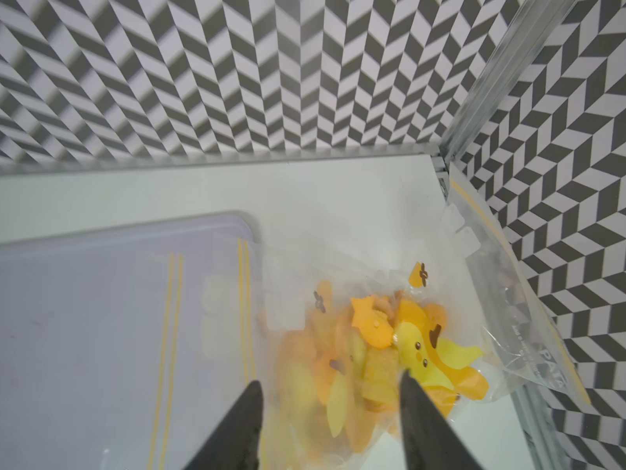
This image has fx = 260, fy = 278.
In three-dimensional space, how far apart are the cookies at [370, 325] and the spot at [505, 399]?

roughly 19.6cm

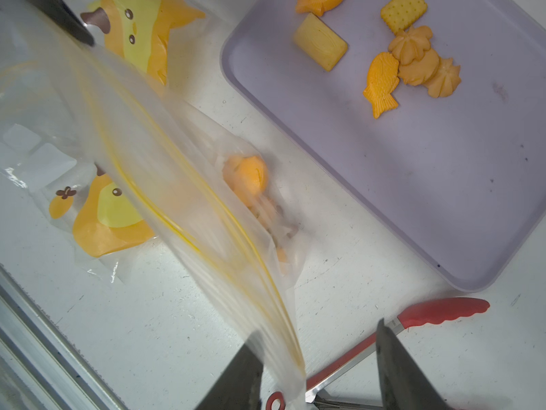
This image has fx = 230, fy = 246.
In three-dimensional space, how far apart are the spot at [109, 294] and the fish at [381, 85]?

roughly 38.7cm

